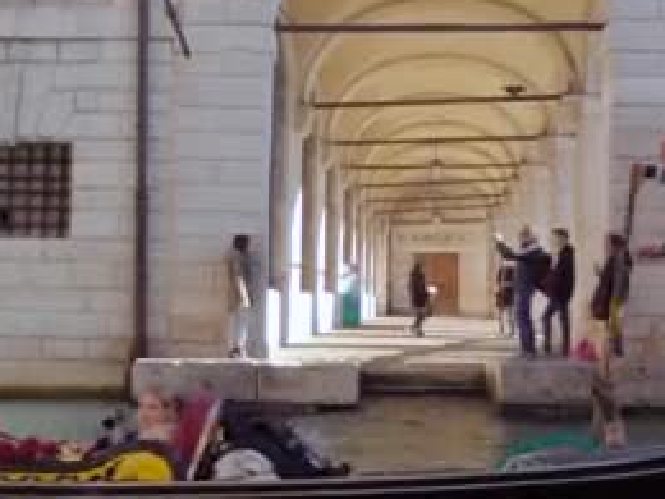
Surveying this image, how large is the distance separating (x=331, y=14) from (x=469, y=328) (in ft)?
25.3

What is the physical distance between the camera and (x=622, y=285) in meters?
5.93

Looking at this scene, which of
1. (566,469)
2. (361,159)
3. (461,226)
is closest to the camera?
(566,469)

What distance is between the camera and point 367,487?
4495 mm

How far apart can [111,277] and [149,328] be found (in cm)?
52

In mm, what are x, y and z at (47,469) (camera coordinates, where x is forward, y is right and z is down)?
(4675, -1044, 805)

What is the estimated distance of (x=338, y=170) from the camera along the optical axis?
2053 centimetres

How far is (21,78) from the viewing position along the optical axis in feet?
34.0

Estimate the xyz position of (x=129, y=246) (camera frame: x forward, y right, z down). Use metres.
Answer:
(10.29, -1.63, -0.02)

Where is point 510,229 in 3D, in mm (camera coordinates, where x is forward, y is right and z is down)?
(25031, 3432, -392)

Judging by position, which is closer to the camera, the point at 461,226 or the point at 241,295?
the point at 241,295

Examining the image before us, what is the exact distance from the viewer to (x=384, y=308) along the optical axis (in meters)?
31.3

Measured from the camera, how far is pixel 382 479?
4513mm

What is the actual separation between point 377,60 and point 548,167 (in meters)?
2.86

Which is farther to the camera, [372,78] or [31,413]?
[372,78]

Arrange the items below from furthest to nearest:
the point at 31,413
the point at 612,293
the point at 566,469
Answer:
the point at 31,413 > the point at 612,293 > the point at 566,469

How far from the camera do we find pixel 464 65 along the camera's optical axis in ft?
58.3

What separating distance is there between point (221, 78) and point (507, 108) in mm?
10424

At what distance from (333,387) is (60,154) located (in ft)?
9.86

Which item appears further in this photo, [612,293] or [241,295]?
[241,295]

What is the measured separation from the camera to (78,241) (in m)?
10.3

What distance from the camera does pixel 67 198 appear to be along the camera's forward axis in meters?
10.5

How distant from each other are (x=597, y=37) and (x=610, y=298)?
7644 millimetres
